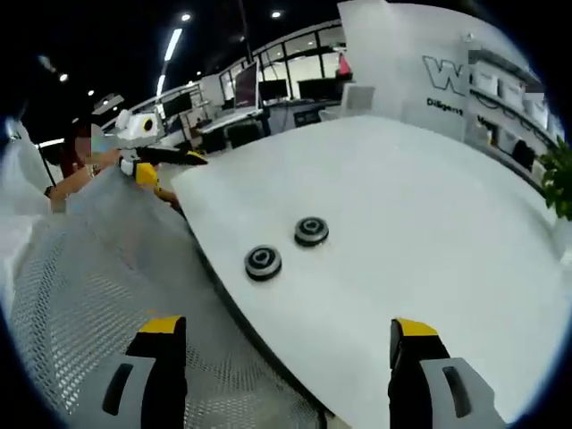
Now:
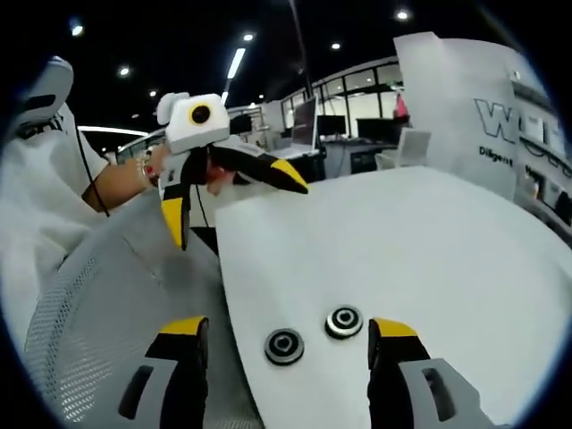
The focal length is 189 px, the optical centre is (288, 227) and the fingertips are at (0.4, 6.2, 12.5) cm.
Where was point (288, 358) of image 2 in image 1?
[268, 270]
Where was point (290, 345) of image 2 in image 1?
[268, 257]
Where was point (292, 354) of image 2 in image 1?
[271, 264]
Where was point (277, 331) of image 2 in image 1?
[254, 249]
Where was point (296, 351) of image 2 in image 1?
[274, 262]
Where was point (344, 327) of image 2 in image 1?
[312, 233]
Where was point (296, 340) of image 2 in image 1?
[272, 253]
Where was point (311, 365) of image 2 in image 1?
[291, 276]
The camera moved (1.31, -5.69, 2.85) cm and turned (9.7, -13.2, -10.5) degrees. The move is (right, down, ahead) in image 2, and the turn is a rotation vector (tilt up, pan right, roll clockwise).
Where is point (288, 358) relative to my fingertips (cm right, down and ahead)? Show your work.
In image 1: (268, 270)
Lens distortion: too large to triangulate
Depth ≈ 15.7 cm
Right of the camera ≈ 0.0 cm
Down from the camera ≈ 13.2 cm
Offset = (right, down, depth) - fingertips = (0.0, 13.2, 15.7) - (0.4, 6.2, 12.5) = (-0.4, 7.0, 3.2) cm
Would closing now pinch that exact spot? no
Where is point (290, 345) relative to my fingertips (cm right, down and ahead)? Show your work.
In image 1: (268, 257)
Lens distortion: too large to triangulate
Depth ≈ 16.9 cm
Right of the camera ≈ 0.3 cm
Down from the camera ≈ 12.3 cm
Offset = (right, down, depth) - fingertips = (0.3, 12.3, 16.9) - (0.4, 6.2, 12.5) = (-0.1, 6.1, 4.4) cm
Would closing now pinch that exact spot? no
